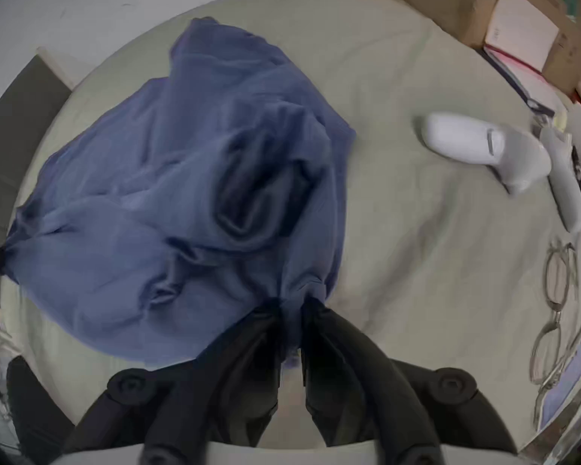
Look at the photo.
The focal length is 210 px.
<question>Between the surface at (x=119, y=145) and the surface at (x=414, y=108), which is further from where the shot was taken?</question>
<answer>surface at (x=119, y=145)</answer>
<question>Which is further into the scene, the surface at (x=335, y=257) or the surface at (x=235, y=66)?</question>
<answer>surface at (x=235, y=66)</answer>
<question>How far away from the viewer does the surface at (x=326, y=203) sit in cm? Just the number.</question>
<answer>13.7</answer>
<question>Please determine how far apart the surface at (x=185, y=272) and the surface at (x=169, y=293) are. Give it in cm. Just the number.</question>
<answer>2.2</answer>
